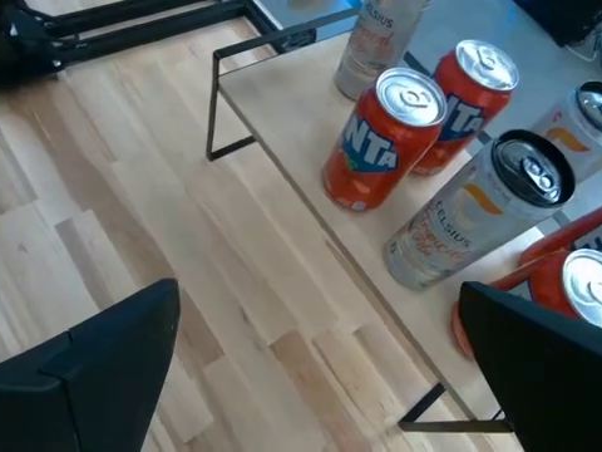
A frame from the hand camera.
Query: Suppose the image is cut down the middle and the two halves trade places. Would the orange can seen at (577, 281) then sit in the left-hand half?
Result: yes
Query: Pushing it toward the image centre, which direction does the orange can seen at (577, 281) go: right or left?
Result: left
